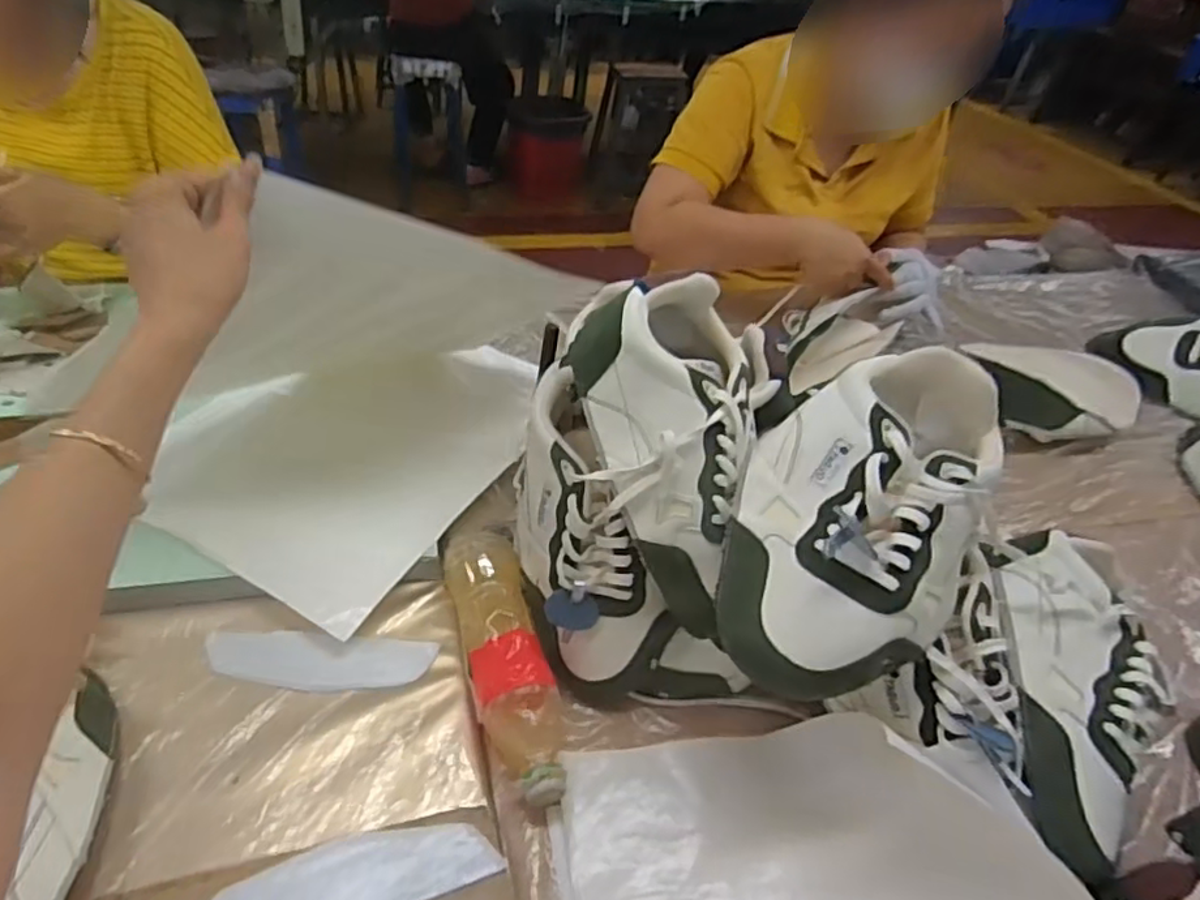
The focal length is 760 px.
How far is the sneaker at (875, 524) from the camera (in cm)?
49.4
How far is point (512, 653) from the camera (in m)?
0.548
